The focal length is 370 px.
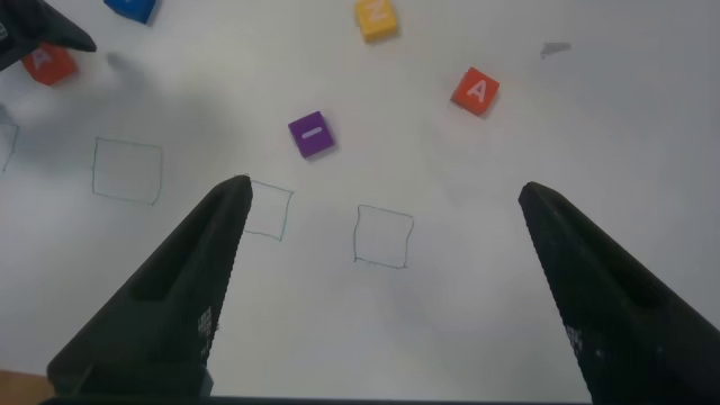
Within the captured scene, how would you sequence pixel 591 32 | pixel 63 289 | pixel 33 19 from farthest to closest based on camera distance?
pixel 591 32, pixel 63 289, pixel 33 19

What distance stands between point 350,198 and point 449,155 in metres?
0.10

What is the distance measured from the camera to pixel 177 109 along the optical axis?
0.32m

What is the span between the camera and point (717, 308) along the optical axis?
33.7cm

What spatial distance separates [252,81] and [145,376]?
0.954 ft

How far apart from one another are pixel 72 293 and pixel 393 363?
28.3cm

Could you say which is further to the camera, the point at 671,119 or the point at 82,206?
the point at 671,119

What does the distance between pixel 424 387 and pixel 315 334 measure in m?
0.11

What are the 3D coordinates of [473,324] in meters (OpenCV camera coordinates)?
(0.104, 0.106, 0.326)

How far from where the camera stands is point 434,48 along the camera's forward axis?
12.88 inches

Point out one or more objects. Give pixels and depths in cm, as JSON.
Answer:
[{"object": "cube", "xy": [475, 90], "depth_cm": 31.3}]

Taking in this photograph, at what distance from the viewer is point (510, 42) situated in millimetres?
331

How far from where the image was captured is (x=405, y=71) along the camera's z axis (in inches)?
12.82

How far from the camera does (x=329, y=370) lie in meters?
0.32

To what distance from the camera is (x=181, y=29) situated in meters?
0.32

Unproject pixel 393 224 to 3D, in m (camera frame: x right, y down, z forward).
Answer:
(0.032, 0.016, 0.324)

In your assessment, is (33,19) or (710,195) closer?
(33,19)

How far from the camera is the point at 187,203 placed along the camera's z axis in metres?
0.32
